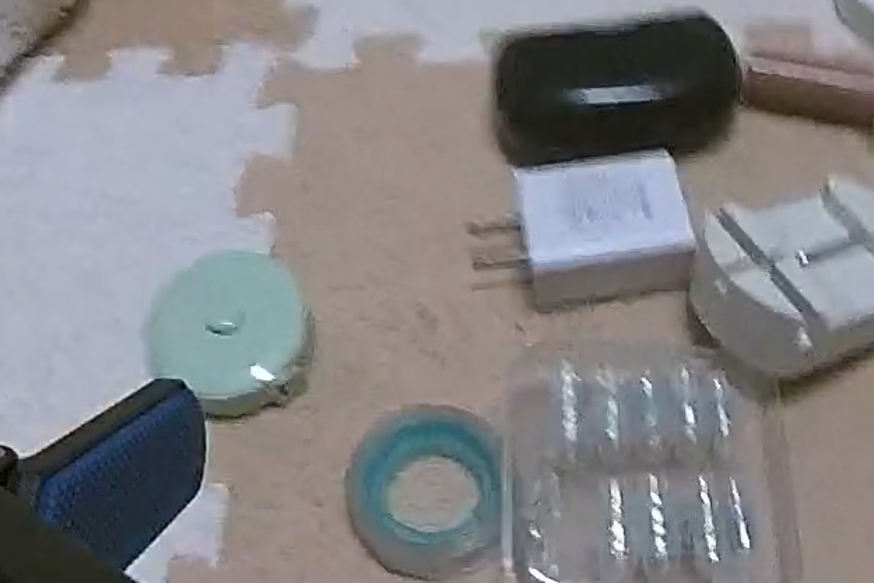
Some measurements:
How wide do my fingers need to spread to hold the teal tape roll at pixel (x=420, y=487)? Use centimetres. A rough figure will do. 4 cm
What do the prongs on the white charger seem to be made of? Metal
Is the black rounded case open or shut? Shut
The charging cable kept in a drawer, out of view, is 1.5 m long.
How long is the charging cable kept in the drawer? The charging cable in the drawer is 1.5 m long.
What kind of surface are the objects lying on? They are lying on a mat of interlocking tan and white puzzle-like tiles.
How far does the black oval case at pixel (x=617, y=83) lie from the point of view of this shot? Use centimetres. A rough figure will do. 32 cm
